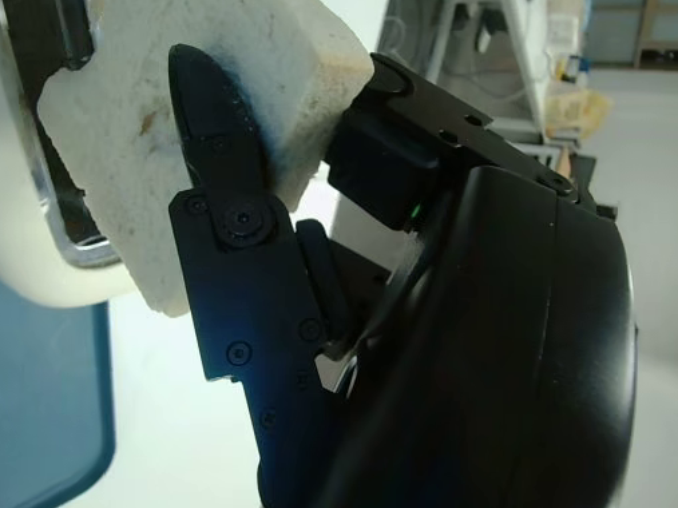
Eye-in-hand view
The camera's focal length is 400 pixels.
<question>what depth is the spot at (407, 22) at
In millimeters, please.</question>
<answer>That's 2172 millimeters.</answer>
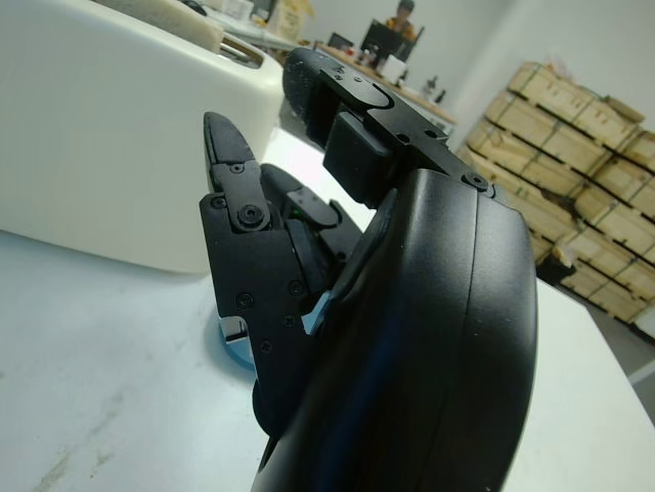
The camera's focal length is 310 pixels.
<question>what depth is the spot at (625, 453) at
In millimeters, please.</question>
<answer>That's 331 millimeters.</answer>
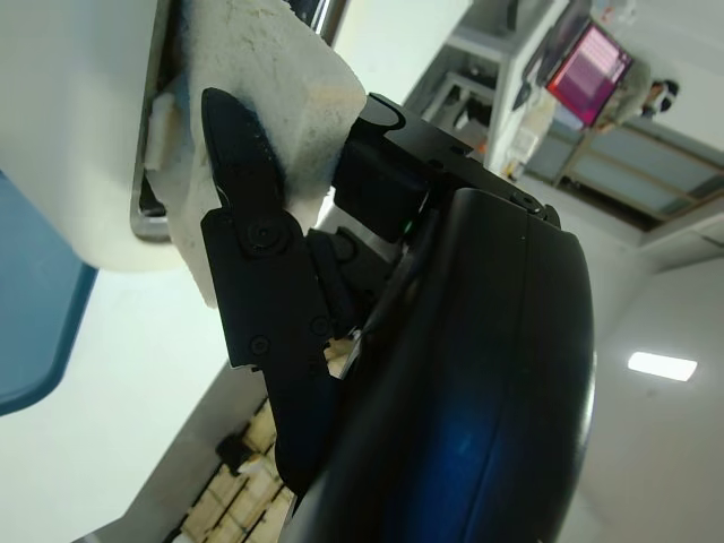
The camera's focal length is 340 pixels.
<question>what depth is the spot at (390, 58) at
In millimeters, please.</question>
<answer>That's 505 millimeters.</answer>
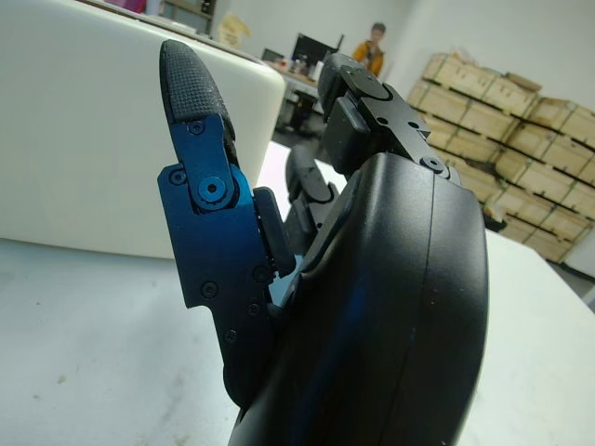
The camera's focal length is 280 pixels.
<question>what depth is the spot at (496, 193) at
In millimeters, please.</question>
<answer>That's 2883 millimeters.</answer>
